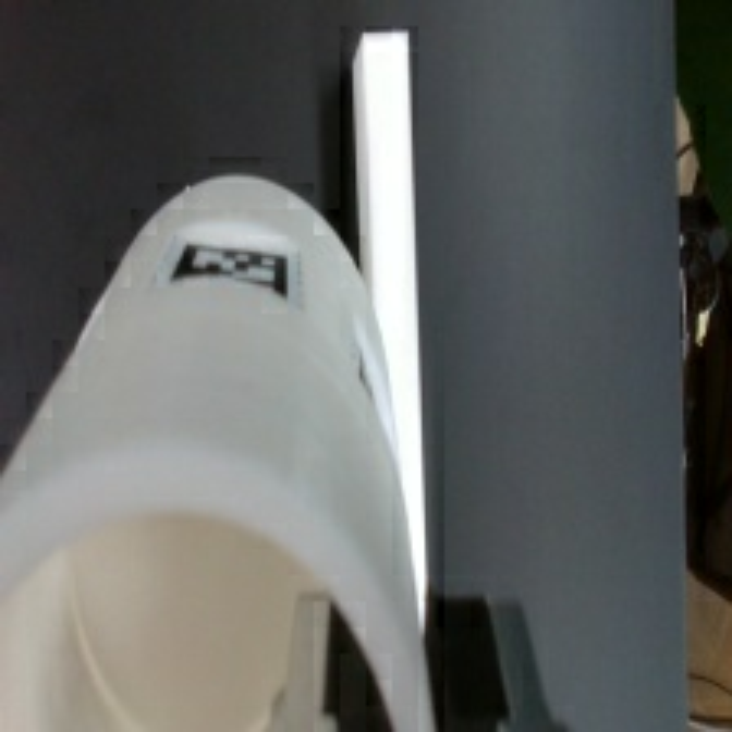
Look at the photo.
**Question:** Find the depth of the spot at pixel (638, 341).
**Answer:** 28.7 cm.

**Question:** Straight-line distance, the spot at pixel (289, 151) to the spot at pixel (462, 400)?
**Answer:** 11.2 cm.

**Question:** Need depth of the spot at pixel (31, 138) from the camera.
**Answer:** 22.7 cm.

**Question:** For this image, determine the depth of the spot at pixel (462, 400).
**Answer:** 26.9 cm.

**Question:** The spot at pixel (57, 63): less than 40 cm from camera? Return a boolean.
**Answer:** True

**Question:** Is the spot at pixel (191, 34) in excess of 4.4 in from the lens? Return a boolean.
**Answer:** True

